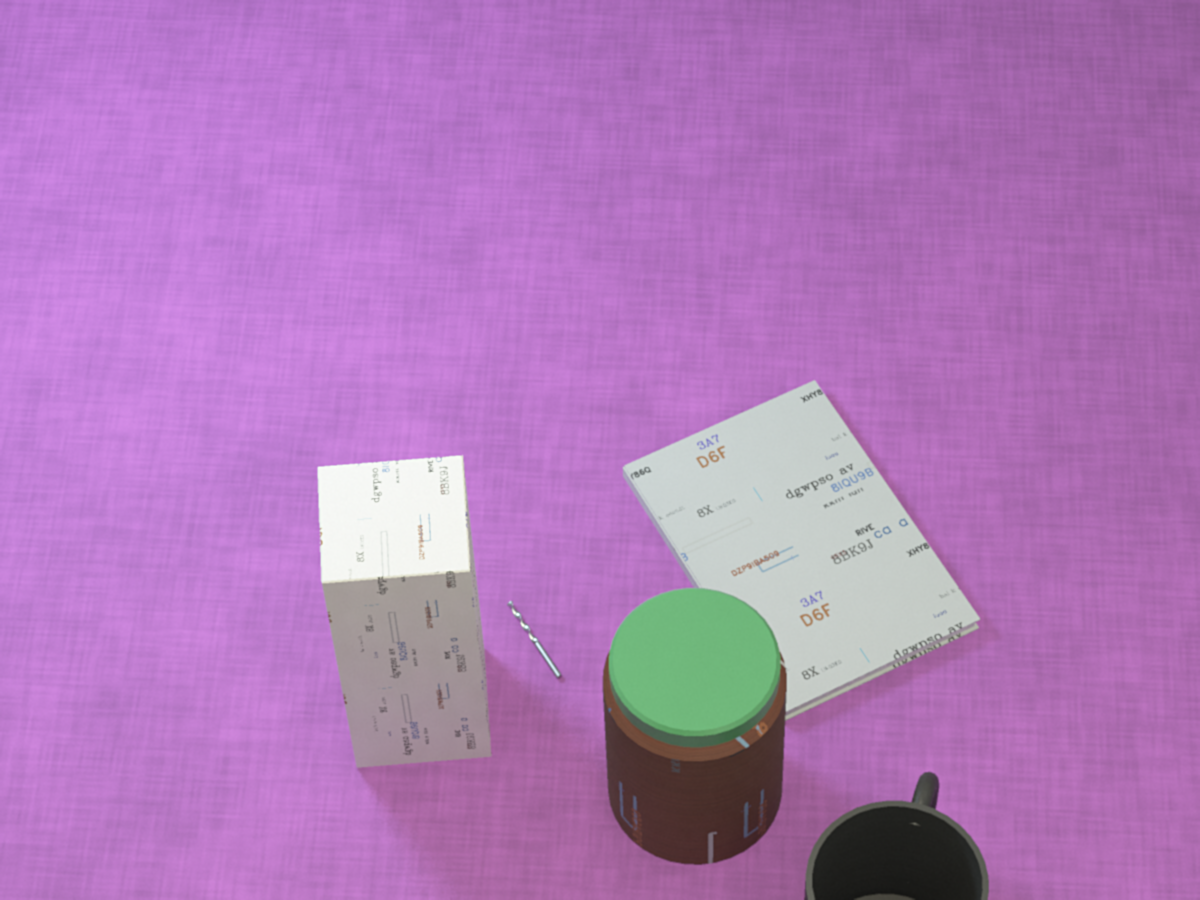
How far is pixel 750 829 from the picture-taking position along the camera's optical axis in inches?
62.61

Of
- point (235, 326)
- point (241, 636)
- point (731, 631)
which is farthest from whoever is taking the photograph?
point (235, 326)

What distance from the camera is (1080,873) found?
1.601 meters

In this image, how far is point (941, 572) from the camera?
1691 mm

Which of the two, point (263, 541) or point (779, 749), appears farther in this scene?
point (263, 541)

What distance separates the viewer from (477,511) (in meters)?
1.733

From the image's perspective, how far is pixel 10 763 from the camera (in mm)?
1652

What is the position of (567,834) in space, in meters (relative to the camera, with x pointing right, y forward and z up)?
(-0.017, 1.621, -0.197)

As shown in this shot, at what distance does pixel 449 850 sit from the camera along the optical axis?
1617mm

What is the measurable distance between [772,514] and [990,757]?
18.1 cm

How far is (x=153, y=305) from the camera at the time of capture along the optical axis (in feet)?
5.963

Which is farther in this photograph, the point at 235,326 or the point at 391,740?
the point at 235,326

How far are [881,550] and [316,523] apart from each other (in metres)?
0.308

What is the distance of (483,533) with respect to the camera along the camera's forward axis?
1.724 metres

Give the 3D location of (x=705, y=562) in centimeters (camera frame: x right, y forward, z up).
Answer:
(5.7, 169.9, -6.0)

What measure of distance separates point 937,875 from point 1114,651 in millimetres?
187

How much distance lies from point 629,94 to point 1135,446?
380 mm
